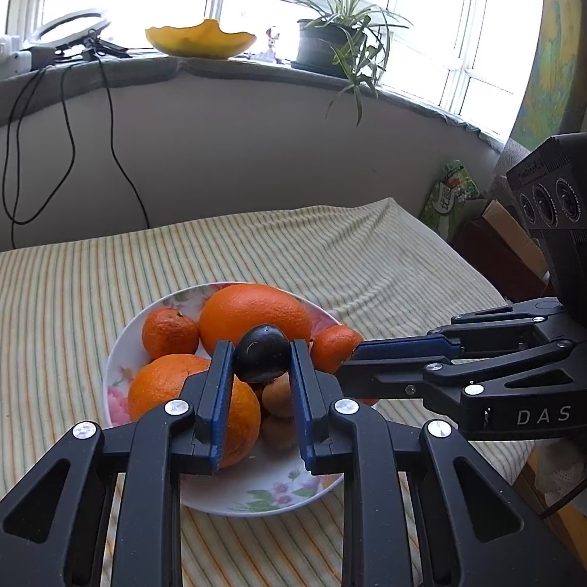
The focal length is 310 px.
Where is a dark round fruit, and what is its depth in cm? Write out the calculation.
Location: (261, 353)
Opposite edges: (245, 333), (276, 378)
Apparent size = sqrt((276 - 245)^2 + (378 - 333)^2) = 55 px
Real size ≈ 2.1 cm
Distance = focal length * real size / apparent size = 310 * 2.1 / 55 = 11.8 cm
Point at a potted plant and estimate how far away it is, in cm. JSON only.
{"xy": [332, 38], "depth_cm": 39.2}
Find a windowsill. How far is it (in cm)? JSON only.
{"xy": [118, 73], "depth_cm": 32.0}
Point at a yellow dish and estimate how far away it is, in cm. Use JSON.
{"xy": [200, 38], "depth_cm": 33.8}
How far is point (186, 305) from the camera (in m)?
0.23
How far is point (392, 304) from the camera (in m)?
0.30
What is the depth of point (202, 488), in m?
0.13
